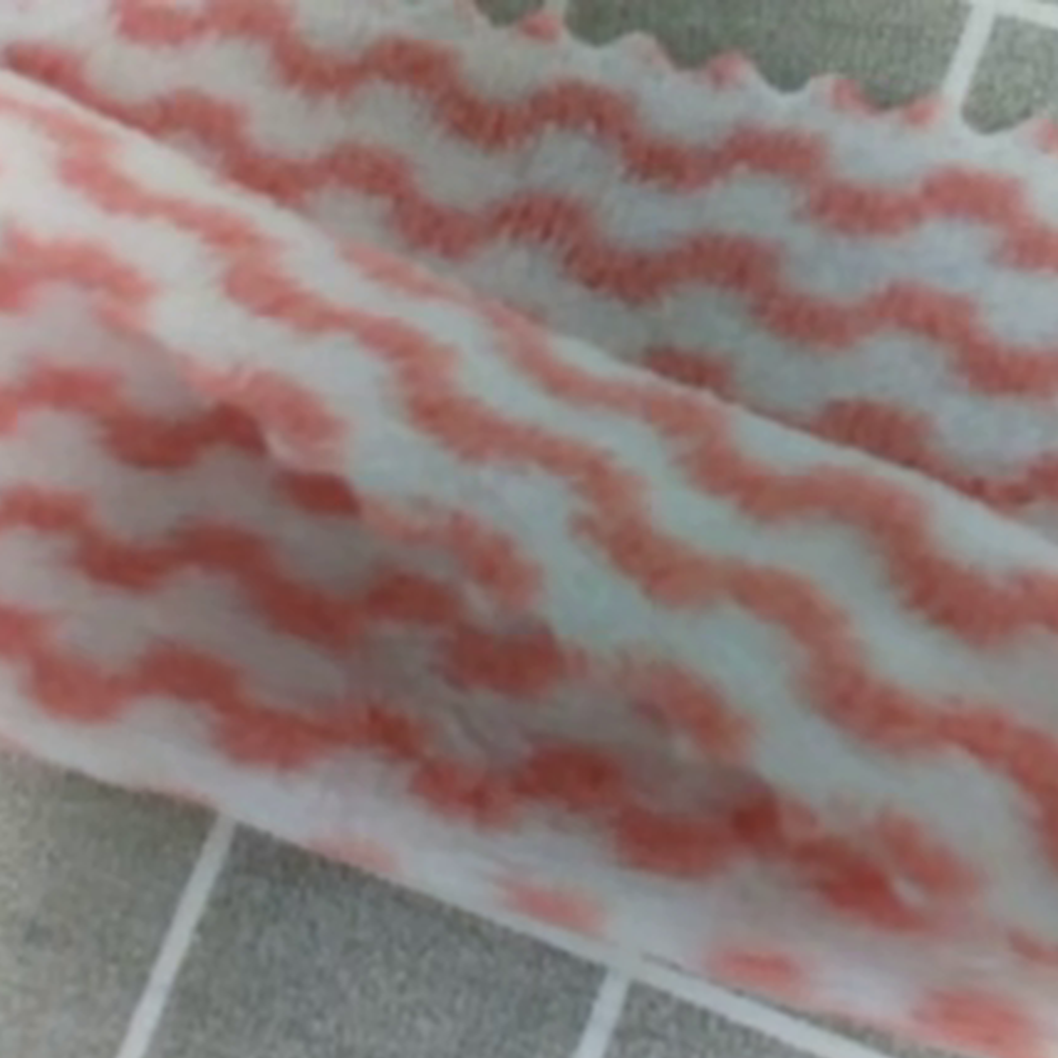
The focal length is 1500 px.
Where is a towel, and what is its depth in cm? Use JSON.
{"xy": [417, 558], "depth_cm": 16.2}
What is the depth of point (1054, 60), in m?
0.174
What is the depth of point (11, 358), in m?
0.175
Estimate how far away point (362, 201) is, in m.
0.176
